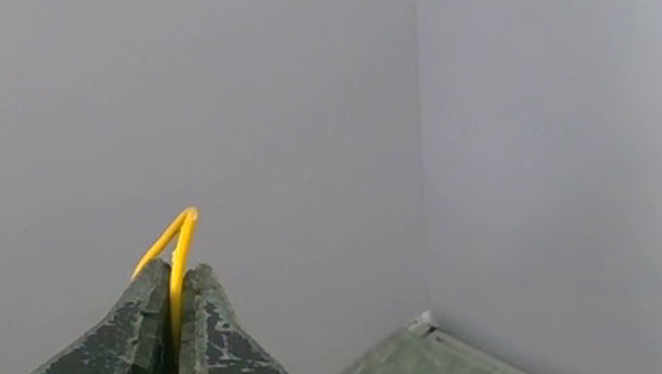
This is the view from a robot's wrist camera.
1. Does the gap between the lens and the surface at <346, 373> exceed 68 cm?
Yes
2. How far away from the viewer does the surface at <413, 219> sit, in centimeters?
The depth of the surface at <413, 219> is 106.0 cm.
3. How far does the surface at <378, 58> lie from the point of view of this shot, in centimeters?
Measured from the camera, the surface at <378, 58> is 91.8 cm away.
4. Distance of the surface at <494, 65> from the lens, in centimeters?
The camera sees the surface at <494, 65> at a depth of 89.9 cm.
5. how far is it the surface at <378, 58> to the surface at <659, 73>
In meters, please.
The direct distance between the surface at <378, 58> and the surface at <659, 73> works out to 0.289 m.
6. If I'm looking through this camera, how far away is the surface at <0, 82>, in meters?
The depth of the surface at <0, 82> is 0.596 m.
